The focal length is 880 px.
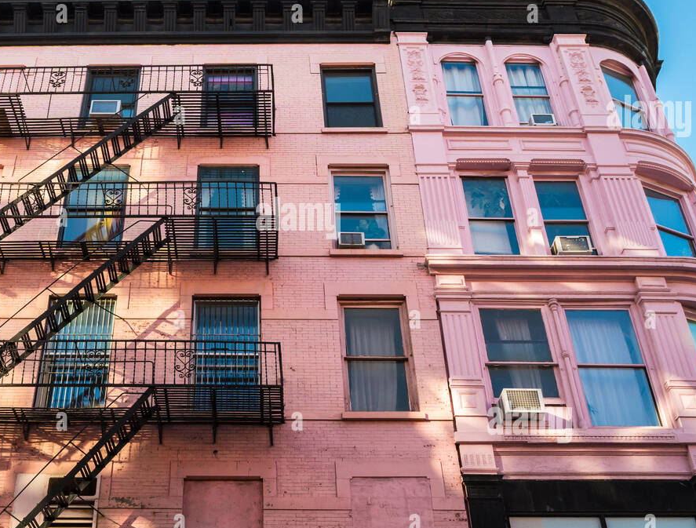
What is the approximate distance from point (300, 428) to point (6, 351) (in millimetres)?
5264

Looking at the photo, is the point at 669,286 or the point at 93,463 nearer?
the point at 93,463

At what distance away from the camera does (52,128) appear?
61.3 ft

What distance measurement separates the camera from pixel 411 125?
1939cm

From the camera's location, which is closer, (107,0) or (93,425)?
(93,425)

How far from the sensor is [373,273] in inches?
677

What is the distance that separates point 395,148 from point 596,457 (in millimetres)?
7750

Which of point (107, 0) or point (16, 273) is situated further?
point (107, 0)

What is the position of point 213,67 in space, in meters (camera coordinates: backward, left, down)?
(-20.48, 3.16, -4.62)

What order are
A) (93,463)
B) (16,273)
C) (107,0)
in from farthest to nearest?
(107,0) > (16,273) > (93,463)

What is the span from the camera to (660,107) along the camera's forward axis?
2086cm

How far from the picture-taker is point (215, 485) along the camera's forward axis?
14.7m

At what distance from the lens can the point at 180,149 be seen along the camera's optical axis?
18768mm

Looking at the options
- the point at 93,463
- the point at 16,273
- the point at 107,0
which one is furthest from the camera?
the point at 107,0

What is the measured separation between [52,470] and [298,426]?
166 inches

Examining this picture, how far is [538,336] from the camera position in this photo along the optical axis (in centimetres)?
1659

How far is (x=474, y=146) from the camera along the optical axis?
62.9ft

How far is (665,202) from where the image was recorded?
1952 centimetres

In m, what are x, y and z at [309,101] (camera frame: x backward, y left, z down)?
(-19.88, 0.88, -3.69)

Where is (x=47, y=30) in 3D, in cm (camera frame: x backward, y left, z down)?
(-2071, 724, -564)

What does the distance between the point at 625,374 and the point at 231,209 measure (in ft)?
25.8

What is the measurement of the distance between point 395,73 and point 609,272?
6974 millimetres

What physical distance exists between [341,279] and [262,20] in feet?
25.3
